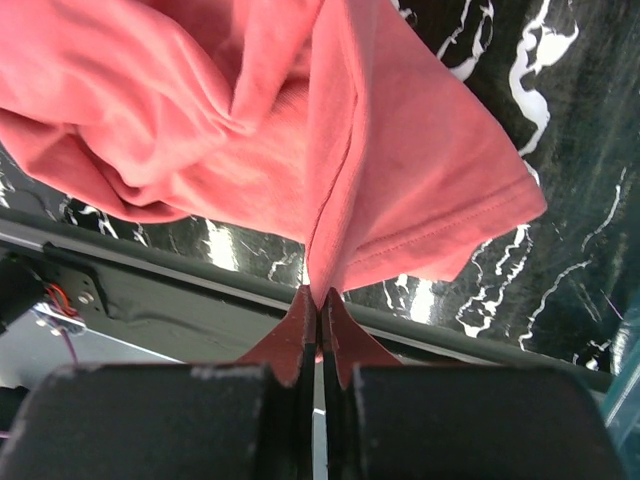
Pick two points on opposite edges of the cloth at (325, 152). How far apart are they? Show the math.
True size ≈ 29.9 cm
Edges: (10, 152), (516, 152)
Apparent size = 516 - 10 = 506 px
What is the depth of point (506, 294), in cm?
26.9
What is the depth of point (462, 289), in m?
0.278
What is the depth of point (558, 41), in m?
0.183
